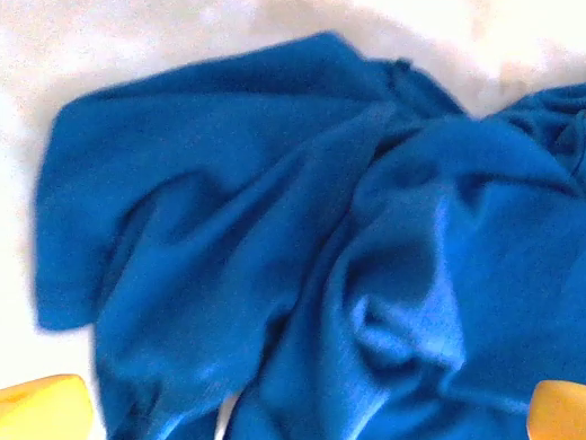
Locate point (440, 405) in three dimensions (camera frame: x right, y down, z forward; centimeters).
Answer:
(5.1, 6.5, 15.0)

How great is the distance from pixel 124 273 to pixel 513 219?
13.1 centimetres

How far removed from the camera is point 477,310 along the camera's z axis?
0.502 ft

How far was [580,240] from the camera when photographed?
0.498 ft

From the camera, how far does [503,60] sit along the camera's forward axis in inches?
8.28

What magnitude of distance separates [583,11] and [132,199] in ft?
0.778

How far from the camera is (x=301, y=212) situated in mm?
138

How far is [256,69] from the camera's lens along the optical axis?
0.509 feet

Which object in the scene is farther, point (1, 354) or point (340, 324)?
point (1, 354)

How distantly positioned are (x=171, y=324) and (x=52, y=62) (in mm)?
94

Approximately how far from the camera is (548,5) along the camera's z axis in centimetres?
21.6

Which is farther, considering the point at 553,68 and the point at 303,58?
the point at 553,68

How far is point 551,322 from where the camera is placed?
14.9 cm

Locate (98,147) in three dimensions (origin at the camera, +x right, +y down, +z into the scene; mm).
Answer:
(-62, -23, 143)

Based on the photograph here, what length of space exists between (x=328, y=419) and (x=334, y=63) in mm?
117

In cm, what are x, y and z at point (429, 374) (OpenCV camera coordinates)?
(4.7, 5.2, 14.7)

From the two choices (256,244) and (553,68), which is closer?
(256,244)

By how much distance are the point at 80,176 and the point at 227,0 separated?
0.082m

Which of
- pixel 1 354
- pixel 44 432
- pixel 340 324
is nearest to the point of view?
pixel 44 432

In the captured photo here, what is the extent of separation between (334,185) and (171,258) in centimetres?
5.5

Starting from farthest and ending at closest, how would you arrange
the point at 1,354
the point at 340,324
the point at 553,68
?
the point at 553,68 → the point at 1,354 → the point at 340,324

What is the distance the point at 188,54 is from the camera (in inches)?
6.38

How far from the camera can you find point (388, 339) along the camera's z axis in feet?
0.416
